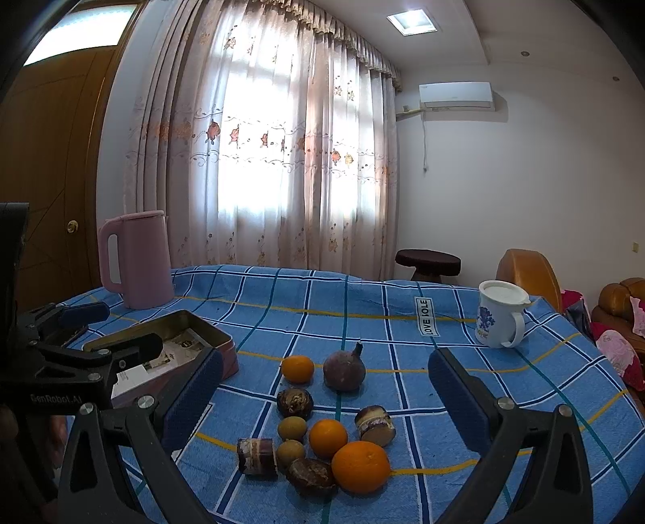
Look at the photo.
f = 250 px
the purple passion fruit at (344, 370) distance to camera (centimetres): 26
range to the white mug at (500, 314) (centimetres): 32
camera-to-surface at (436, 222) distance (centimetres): 231
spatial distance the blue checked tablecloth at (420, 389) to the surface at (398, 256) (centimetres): 193
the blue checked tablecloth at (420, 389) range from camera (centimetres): 26
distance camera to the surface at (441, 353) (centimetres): 10
